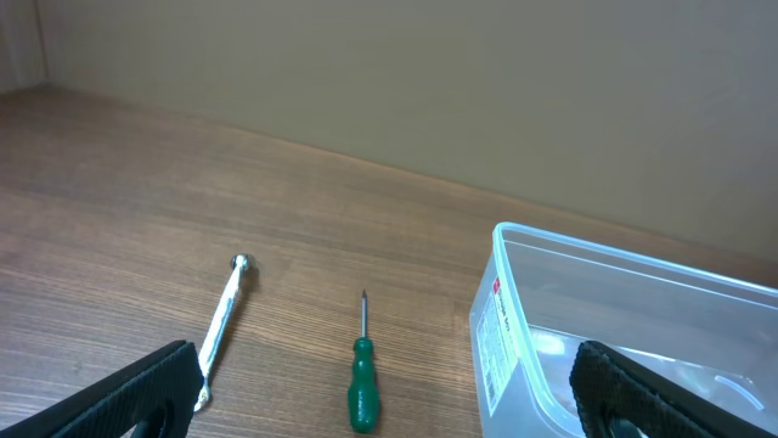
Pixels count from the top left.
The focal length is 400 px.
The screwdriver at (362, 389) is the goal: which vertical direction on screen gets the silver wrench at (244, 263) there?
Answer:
Down.
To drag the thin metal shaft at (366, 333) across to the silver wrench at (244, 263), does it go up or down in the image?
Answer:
Up.
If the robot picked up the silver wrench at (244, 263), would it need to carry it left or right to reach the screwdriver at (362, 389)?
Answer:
Right.
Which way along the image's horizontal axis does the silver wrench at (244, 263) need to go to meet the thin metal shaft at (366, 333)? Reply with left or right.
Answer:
Right.
